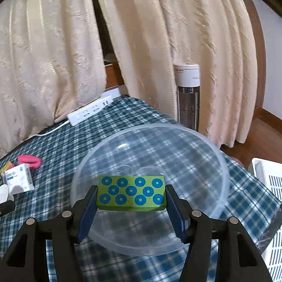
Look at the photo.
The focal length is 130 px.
- How far does the white power strip at <91, 110> lie from the point of view of this shot (metres)? Leave out the unit.
= 0.455
- Need depth of the spot at <155, 263> from the camera. Report lengths in metres. Leave out the unit.
= 0.097
- How long would a straight line from the white cap at <188, 76> to the white power strip at <91, 110> be (metres)? Leave out the unit.
= 0.405
- In terms of depth, which comes first from the camera: the spot at <148, 226> or the spot at <137, 70>?
= spot at <148, 226>
- Would you say the white cap at <188, 76> is behind the spot at <190, 55>, depth-wise, from the camera's view? Write 1 for yes and 0 for no.
= 0
- is the spot at <59, 124> more distant from the lens than the spot at <103, 129>
Write 1 for yes and 0 for no.
= 1
